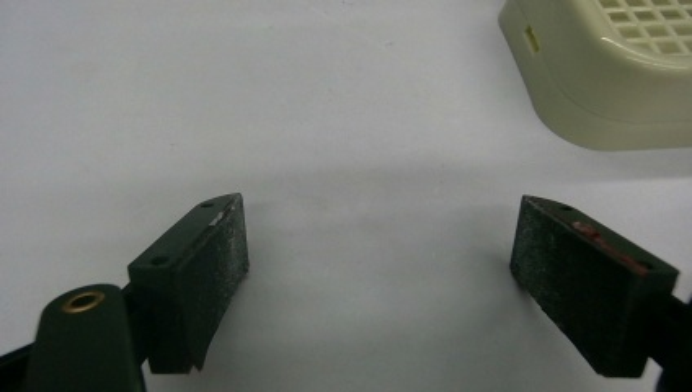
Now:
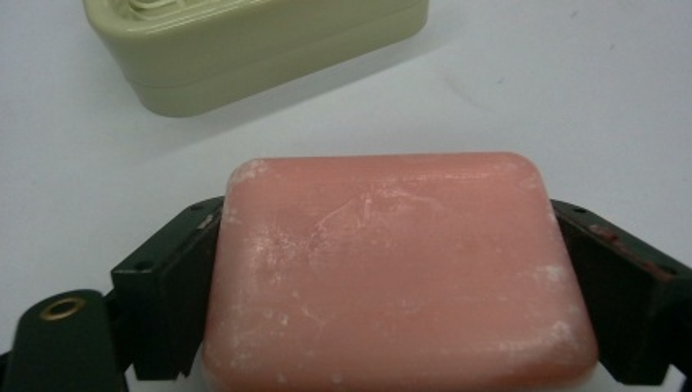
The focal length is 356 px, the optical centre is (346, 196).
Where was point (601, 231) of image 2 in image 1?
on the gripper
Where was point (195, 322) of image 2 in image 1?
on the gripper
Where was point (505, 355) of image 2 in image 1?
out of view
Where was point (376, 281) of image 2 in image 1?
out of view
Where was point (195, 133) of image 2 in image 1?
[601, 169]
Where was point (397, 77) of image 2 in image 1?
out of view
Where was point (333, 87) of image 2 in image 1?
out of view
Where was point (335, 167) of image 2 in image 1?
out of view
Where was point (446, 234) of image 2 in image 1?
out of view
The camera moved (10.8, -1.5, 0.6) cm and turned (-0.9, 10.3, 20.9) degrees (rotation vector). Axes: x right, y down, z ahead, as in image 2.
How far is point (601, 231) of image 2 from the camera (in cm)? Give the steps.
Same point in image 1: it moves with the camera, so can't triangulate
Estimated depth ≈ 7.3 cm
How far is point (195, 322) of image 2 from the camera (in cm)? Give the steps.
Same point in image 1: it moves with the camera, so can't triangulate
Estimated depth ≈ 7.0 cm
